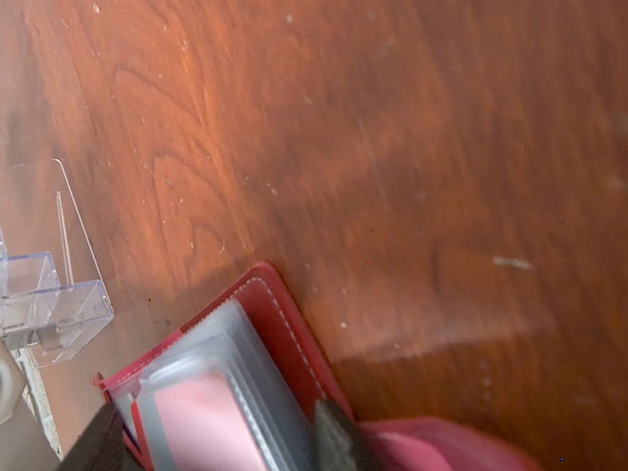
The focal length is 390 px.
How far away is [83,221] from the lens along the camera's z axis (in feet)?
0.704

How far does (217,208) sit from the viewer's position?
0.117 meters

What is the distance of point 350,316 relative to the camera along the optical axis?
0.093 meters

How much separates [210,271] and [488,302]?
3.30 inches

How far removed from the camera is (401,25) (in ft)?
0.223

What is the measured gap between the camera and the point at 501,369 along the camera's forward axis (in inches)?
2.96

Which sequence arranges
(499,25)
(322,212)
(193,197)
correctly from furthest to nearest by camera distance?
(193,197)
(322,212)
(499,25)

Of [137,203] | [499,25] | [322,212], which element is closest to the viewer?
[499,25]

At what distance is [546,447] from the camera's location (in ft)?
0.244

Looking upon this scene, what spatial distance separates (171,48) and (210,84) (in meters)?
0.022

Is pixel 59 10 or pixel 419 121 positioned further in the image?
pixel 59 10

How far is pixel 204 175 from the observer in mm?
116

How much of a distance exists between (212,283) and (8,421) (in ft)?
0.336

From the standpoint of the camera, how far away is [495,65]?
0.062m

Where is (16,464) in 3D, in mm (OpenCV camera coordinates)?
(-118, 87, 139)

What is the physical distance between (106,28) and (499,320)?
0.506 ft

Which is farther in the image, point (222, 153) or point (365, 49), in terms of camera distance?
point (222, 153)

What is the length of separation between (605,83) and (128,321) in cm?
20.8

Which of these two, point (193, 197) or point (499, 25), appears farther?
point (193, 197)

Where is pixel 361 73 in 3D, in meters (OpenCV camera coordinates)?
(0.008, -0.028, 0.075)

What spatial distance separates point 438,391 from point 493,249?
3.0 cm

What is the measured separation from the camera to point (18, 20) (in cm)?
21.2

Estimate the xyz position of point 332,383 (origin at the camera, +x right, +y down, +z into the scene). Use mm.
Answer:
(3, 33, 102)
